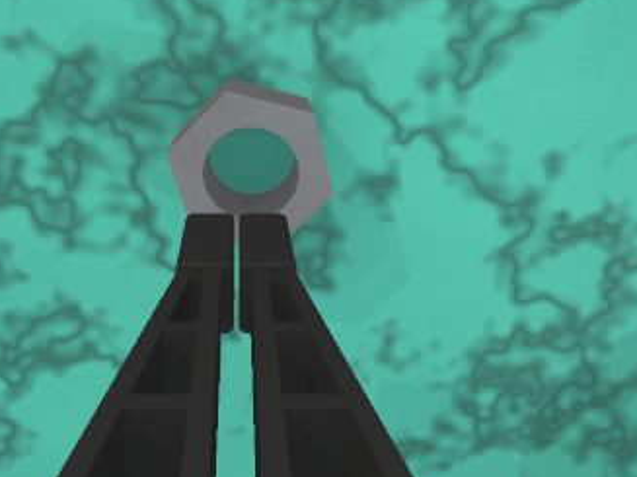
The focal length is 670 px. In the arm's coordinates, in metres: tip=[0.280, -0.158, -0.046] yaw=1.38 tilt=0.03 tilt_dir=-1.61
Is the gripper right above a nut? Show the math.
Nut: pixel (262, 113)
Spot straight below the gripper: (241, 187)
Offset right in the picture ≈ 0.005 m
Offset up in the picture ≈ 0.022 m
Picture right, in the arm's axes = (cos(yaw), sin(yaw)) = (cos(1.38), sin(1.38)) = (0.190, 0.982)
Picture up, in the arm's axes = (-sin(yaw), cos(yaw)) = (-0.982, 0.190)
Move = offset right × picture right + offset up × picture up = 0.005 × (0.190, 0.982) + 0.022 × (-0.982, 0.190) = (-0.021, 0.009) m
New position = tip + move = (0.280, -0.158) + (-0.021, 0.009) = (0.259, -0.149) m
Length of the move = √((-0.021)² + 0.009²) = 0.023 m
Lined up (within 0.02 m)? 0.023 ≥ 0.02, so no
